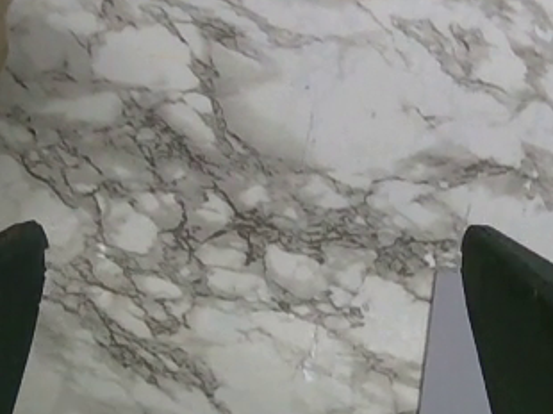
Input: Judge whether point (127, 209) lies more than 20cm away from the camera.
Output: yes
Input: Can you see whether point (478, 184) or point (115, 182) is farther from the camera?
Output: Point (478, 184) is deeper.
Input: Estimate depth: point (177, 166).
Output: Roughly 38.8cm from the viewpoint.
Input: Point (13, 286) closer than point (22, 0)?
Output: yes
